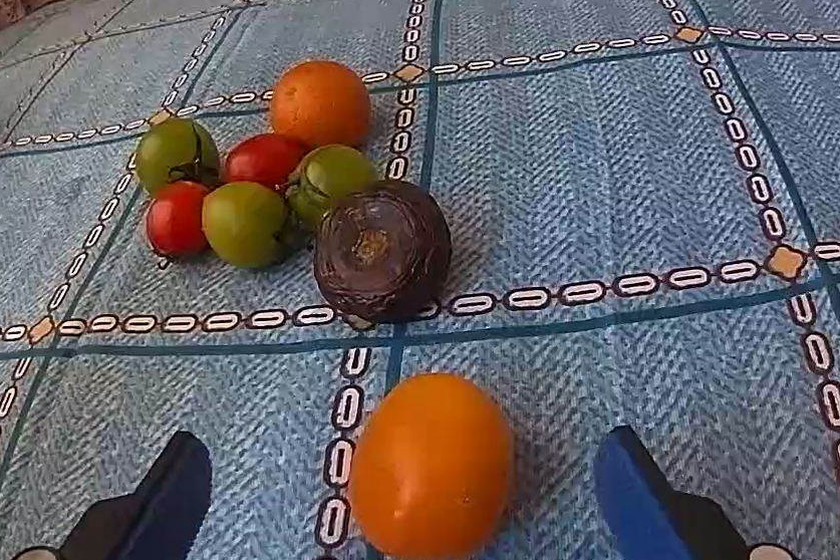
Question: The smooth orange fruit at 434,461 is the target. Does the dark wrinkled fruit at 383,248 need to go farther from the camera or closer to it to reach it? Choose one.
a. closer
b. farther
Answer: a

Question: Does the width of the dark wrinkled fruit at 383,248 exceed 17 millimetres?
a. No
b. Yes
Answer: b

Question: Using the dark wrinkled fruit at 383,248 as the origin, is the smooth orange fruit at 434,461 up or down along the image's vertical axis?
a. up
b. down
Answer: b

